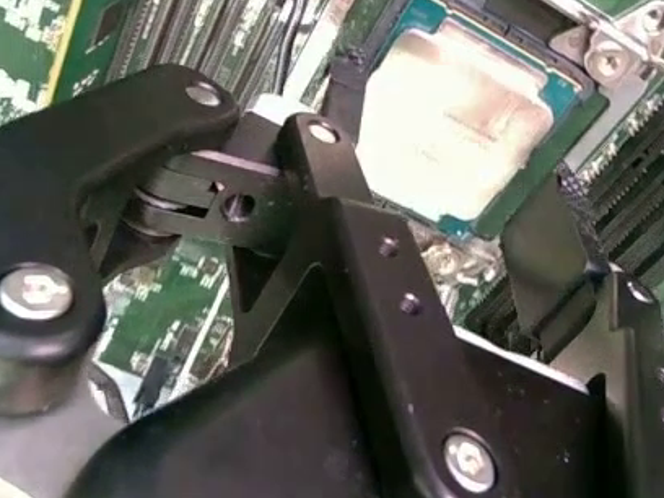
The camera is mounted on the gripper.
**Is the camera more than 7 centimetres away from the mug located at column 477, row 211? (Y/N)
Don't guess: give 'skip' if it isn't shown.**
skip

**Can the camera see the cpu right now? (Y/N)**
Y

